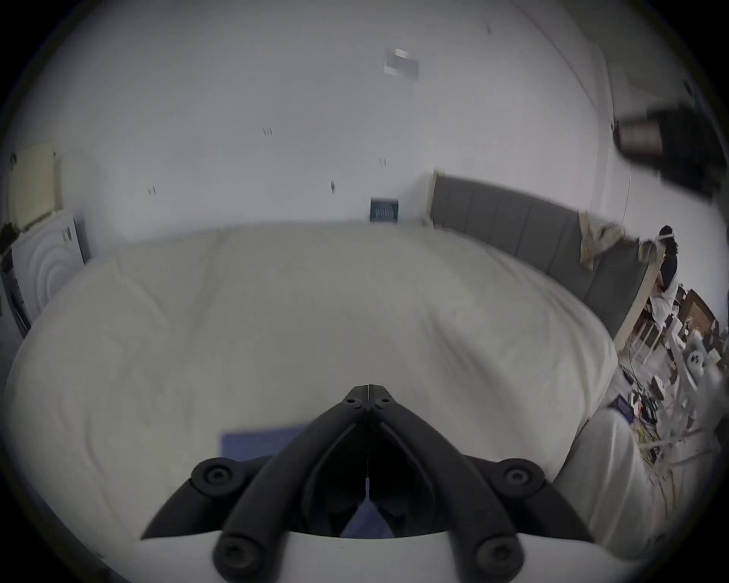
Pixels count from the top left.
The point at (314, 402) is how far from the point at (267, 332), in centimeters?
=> about 15.6 centimetres
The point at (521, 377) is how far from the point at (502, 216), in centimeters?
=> about 70.0 centimetres
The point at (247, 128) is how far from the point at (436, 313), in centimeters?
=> about 111.1 centimetres
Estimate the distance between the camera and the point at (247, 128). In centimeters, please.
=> about 72.6 centimetres
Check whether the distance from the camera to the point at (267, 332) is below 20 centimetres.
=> no
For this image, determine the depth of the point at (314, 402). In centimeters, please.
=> about 25.7 centimetres
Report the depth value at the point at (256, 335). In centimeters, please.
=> about 33.8 centimetres
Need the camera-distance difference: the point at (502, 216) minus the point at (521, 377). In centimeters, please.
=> about 43.7 centimetres
